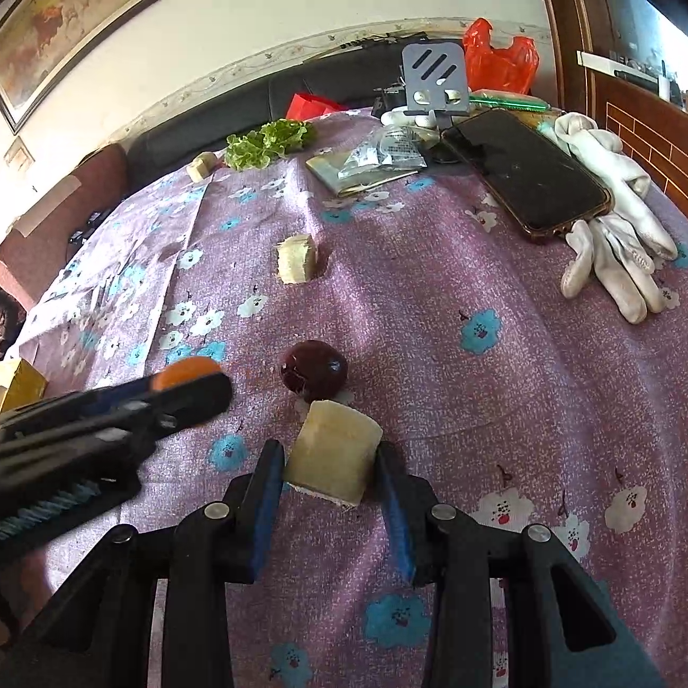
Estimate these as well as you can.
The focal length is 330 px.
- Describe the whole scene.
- A black gripper holds a pale cut chunk over a table with a purple floral cloth, next to a dark red round item. Farther back are more pale pieces, leafy greens, a phone, white gloves, a grey slotted spatula and a red plastic bag. A dark sofa and a framed picture are in the background.
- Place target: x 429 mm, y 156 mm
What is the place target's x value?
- The place target's x value is 429 mm.
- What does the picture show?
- A gripper is holding a pale chunk above a purple flowered tablecloth with food pieces and household items on it.
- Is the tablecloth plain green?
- No, it's purple with flowers.
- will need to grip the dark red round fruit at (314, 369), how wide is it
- 2.9cm
